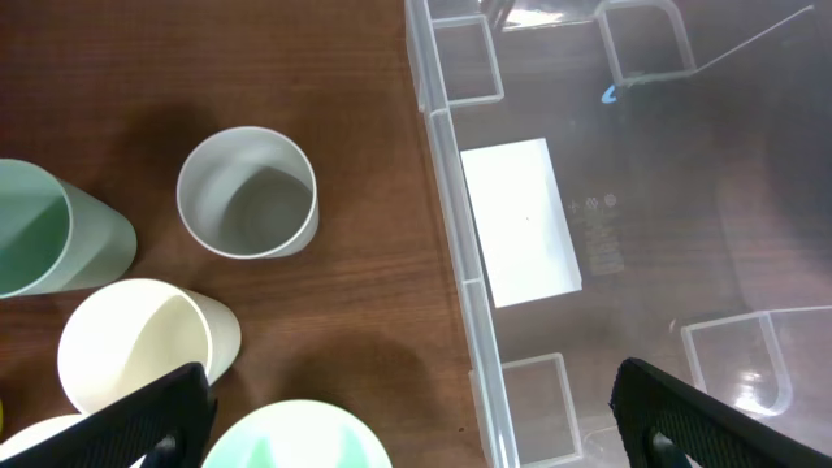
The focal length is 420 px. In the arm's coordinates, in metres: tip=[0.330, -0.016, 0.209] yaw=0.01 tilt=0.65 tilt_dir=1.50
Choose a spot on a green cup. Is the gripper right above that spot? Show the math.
Green cup: at (76, 260)
Where the gripper would land: (396, 337)
Gap right in the picture: about -0.184 m
Gap up in the picture: about 0.043 m
Picture right, in the arm's axes = (cos(yaw), sin(yaw)) = (cos(0.01), sin(0.01)) = (1.000, 0.010)
Picture up, in the arm's axes = (-sin(yaw), cos(yaw)) = (-0.010, 1.000)
Move = gap right * picture right + gap up * picture up = -0.184 * (1.000, 0.010) + 0.043 * (-0.010, 1.000) = (-0.184, 0.041) m
Target = tip + move = (0.330, -0.016) + (-0.184, 0.041) = (0.146, 0.025) m
Distance to move = sqrt((-0.184)^2 + 0.041^2) = 0.189 m
Lined up (within 0.02 m)? 0.189 >= 0.02, so no
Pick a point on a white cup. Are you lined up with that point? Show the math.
White cup: at (247, 189)
Where the gripper would land: (396, 337)
Gap right in the picture: about -0.111 m
Gap up in the picture: about 0.104 m
Picture right, in the arm's axes = (cos(yaw), sin(yaw)) = (cos(0.01), sin(0.01)) = (1.000, 0.010)
Picture up, in the arm's axes = (-sin(yaw), cos(yaw)) = (-0.010, 1.000)
Move = gap right * picture right + gap up * picture up = -0.111 * (1.000, 0.010) + 0.104 * (-0.010, 1.000) = (-0.112, 0.103) m
Target = tip + move = (0.330, -0.016) + (-0.112, 0.103) = (0.218, 0.087) m
Distance to move = sqrt((-0.112)^2 + 0.103^2) = 0.152 m
Lined up (within 0.02 m)? 0.152 >= 0.02, so no
